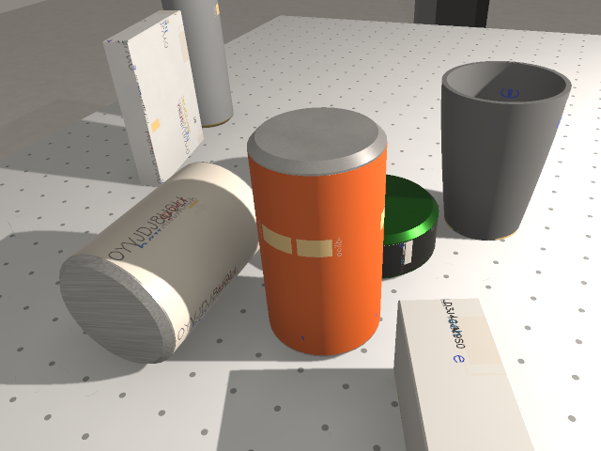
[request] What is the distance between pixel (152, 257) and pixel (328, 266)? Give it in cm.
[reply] 8.8
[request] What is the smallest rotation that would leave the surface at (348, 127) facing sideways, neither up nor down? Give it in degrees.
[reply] 90
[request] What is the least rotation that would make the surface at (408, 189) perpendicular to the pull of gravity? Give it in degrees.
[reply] 0
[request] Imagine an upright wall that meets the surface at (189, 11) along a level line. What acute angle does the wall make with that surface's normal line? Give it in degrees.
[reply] 90
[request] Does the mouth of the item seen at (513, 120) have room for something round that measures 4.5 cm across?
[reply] yes
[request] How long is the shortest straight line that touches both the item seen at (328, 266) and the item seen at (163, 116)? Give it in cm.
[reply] 18.0
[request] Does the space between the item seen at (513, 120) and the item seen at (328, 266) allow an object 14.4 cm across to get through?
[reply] no
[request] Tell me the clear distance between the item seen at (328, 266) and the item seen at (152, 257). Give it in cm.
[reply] 1.9
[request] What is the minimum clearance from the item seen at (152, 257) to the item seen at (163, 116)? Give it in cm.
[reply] 9.0
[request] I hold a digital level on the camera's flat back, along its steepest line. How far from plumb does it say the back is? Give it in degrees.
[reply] 35
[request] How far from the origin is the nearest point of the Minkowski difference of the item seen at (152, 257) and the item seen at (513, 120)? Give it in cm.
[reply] 12.7
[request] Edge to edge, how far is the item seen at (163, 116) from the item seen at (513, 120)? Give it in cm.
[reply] 22.6
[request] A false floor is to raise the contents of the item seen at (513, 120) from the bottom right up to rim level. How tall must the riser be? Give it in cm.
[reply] 10.1
